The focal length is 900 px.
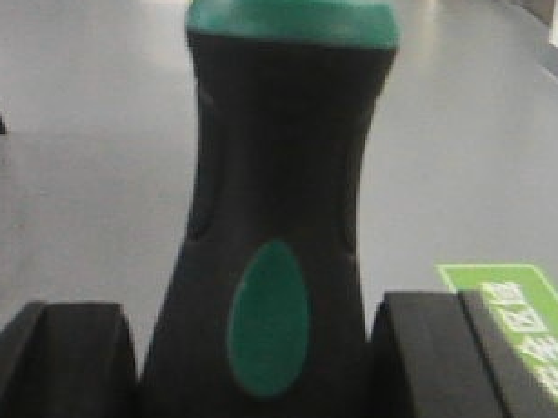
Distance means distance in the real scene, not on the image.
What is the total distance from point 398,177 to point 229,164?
8.397 ft

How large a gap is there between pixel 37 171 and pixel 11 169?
7.1cm

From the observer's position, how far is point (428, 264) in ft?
7.319

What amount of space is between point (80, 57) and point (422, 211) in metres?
1.500

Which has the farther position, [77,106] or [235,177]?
[77,106]

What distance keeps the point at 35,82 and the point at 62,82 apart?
91 mm

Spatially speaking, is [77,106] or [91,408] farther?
[77,106]

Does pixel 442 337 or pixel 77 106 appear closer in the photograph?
pixel 442 337

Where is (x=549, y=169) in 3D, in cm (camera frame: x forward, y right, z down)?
(275.7, 82.0, -12.1)

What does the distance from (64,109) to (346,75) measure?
9.372ft

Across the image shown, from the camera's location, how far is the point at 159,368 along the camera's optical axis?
3.93 inches

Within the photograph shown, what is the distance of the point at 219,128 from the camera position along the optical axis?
10.2cm

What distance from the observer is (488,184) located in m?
2.634

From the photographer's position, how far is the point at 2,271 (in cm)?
205.6

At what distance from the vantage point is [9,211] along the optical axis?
2286 millimetres

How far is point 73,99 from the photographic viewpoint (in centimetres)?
293.2

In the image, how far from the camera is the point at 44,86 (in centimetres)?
300.6

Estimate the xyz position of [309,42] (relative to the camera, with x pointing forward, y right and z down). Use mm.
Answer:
(96, 3, -18)

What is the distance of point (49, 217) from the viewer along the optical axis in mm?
2275

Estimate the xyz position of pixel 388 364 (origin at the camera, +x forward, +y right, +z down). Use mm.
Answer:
(98, 12, 16)

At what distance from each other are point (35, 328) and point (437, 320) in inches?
1.70
